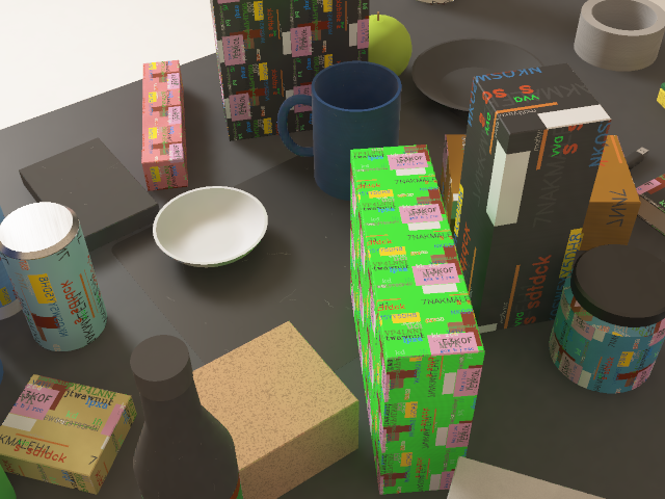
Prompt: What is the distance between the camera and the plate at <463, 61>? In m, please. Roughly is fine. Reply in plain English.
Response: In this image, the depth of the plate at <463, 61> is roughly 1.03m.

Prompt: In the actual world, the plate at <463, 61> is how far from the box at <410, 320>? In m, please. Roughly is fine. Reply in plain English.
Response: The distance of the plate at <463, 61> from the box at <410, 320> is about 0.58m.

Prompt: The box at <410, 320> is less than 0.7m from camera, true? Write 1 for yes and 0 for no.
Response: 1

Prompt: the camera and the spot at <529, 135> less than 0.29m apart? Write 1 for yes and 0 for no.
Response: 0

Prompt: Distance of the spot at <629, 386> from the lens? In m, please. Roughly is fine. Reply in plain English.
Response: The spot at <629, 386> has a depth from the camera of 0.68m.

